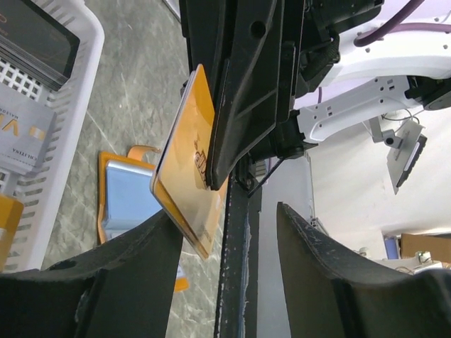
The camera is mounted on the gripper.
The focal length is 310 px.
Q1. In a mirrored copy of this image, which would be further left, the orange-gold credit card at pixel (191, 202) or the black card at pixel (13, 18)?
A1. the orange-gold credit card

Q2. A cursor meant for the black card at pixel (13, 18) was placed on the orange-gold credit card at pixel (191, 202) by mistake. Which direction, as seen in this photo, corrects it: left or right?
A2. left

